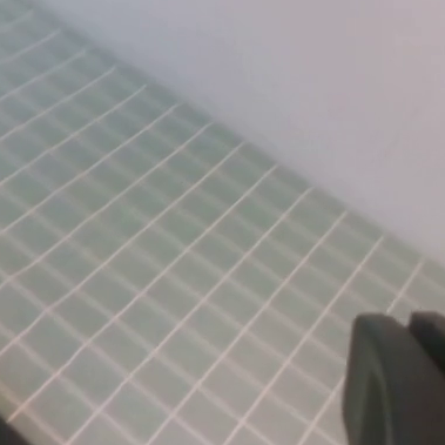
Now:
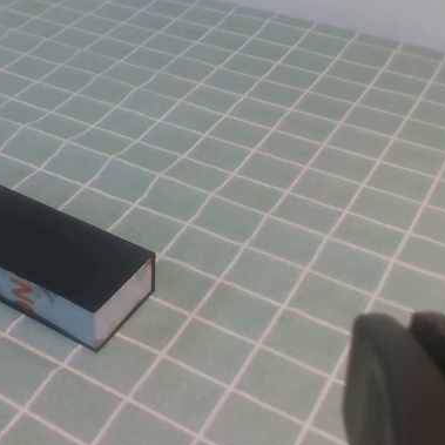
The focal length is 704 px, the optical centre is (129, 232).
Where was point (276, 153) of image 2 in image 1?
[202, 329]
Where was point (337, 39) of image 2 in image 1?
[287, 192]
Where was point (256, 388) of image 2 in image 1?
out of view
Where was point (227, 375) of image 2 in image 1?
out of view
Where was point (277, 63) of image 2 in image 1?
[226, 213]
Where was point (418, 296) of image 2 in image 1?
out of view
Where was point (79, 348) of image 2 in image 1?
out of view
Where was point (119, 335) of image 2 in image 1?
out of view
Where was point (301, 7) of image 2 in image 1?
[261, 149]
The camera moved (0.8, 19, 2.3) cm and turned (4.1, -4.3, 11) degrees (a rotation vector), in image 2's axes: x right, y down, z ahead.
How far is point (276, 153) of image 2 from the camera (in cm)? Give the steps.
Same point in image 1: (202, 329)
Lens distortion: small
With the camera's turn undone = (202, 329) rotated by (-4.1, 4.3, -11) degrees = (279, 361)
Parallax in y = 361 - 153 = 208 px
Pixels from centre = 361 - 232 = 129 px
Depth = (focal length · move down - pixels from centre · move ahead) / parallax = (704 · 19 - 129 · 2.3) / 208 = (13376 - 296.7) / 208 = 13079.3 / 208 = 62.9 cm
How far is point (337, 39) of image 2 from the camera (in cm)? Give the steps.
Same point in image 1: (287, 192)
Lens distortion: small
With the camera's turn undone = (287, 192) rotated by (-4.1, 4.3, -11) degrees = (337, 207)
Parallax in y = 207 - 39 = 168 px
Pixels from centre = 207 - 232 = -25 px
Depth = (focal length · move down - pixels from centre · move ahead) / parallax = (704 · 19 - (-25) · 2.3) / 168 = (13376 - (-57.5)) / 168 = 13433.5 / 168 = 80.0 cm
